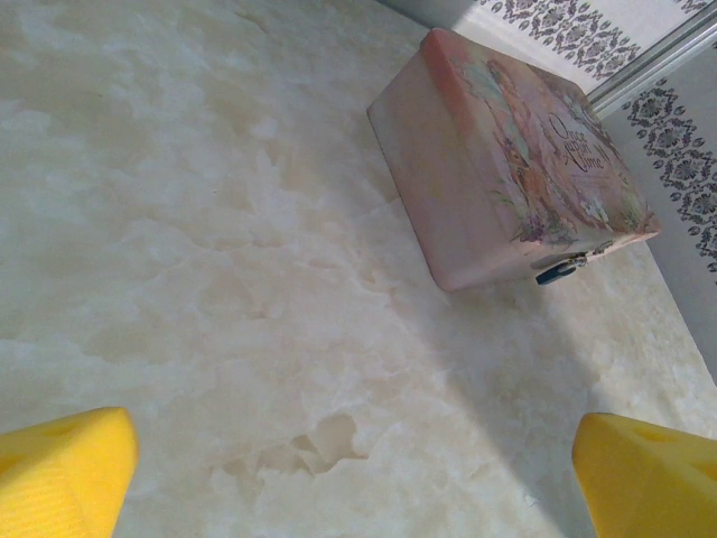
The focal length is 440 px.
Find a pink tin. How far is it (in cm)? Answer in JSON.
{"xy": [504, 169], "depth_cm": 28.3}
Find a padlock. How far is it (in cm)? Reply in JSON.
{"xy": [557, 270], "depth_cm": 37.6}
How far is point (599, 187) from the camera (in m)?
0.374
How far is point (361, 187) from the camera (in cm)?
33.0
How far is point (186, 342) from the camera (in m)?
0.212
